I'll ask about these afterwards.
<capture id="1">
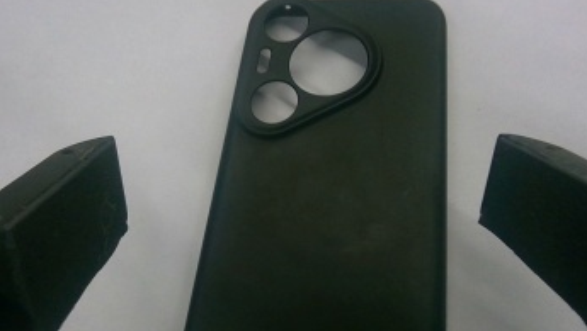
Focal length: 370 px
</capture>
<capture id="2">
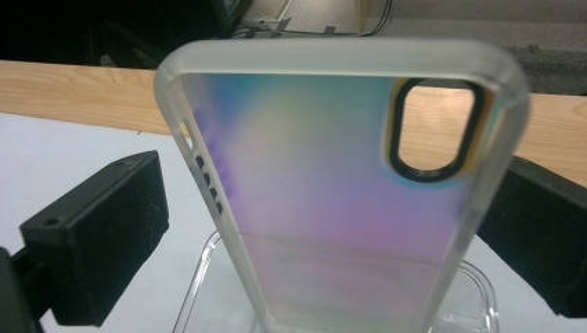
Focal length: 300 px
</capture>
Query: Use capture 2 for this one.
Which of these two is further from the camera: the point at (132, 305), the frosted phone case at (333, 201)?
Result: point at (132, 305)
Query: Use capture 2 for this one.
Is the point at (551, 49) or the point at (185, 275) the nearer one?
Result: point at (185, 275)
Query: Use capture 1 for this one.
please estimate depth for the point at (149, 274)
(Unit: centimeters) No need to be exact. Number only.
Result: 13
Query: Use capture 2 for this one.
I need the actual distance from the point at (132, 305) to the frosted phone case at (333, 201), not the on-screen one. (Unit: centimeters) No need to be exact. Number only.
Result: 16
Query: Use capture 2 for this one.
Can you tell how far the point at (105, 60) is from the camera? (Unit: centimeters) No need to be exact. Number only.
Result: 134
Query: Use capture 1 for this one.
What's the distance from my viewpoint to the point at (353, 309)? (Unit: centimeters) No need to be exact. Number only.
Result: 11
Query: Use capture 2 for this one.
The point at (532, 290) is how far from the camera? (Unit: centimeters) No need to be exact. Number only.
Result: 15
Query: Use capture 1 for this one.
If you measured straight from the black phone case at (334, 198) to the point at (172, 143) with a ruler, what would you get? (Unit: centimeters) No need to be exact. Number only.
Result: 7
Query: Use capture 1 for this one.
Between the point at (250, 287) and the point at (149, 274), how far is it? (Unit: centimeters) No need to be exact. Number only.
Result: 4
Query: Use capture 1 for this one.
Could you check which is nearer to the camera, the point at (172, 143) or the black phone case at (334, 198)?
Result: black phone case at (334, 198)
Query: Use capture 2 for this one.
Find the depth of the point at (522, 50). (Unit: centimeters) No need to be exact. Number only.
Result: 109
